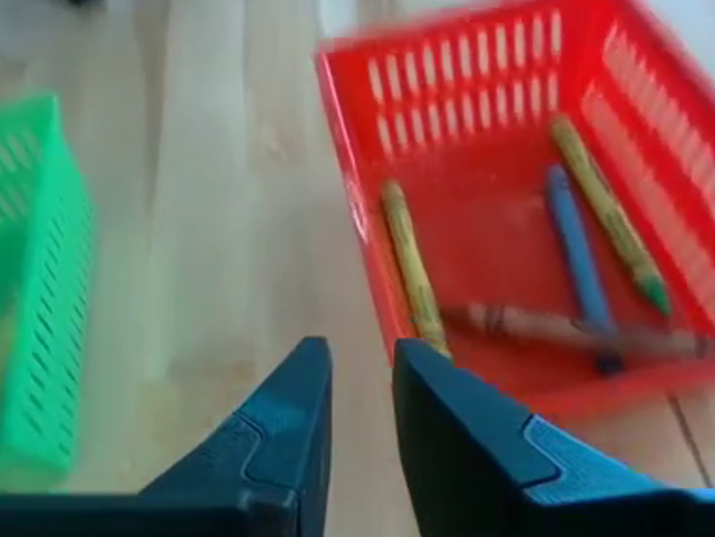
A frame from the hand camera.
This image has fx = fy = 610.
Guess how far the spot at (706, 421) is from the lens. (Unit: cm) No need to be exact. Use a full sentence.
In camera coordinates, the spot at (706, 421) has a depth of 19 centimetres.
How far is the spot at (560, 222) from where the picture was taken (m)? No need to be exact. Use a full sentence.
The estimated depth of the spot at (560, 222) from the camera is 0.23 metres.
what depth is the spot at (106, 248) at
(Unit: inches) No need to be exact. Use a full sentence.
The camera is separated from the spot at (106, 248) by 10 inches.
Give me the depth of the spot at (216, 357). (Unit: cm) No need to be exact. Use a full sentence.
Looking through the camera, the spot at (216, 357) is about 22 centimetres away.
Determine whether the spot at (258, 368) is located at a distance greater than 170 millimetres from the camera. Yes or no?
yes
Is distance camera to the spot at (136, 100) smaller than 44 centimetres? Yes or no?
yes
